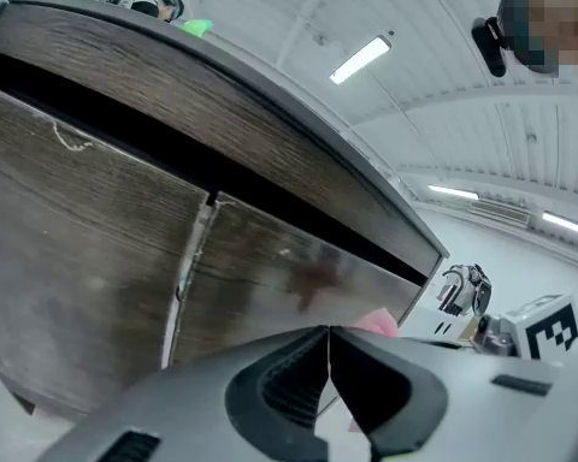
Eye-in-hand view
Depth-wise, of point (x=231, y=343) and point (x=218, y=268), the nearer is point (x=218, y=268).
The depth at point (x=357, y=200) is 17.3 cm.
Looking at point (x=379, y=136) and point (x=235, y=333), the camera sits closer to point (x=235, y=333).
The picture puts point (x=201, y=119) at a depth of 11.5 cm.
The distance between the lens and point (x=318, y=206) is 16.3 cm.
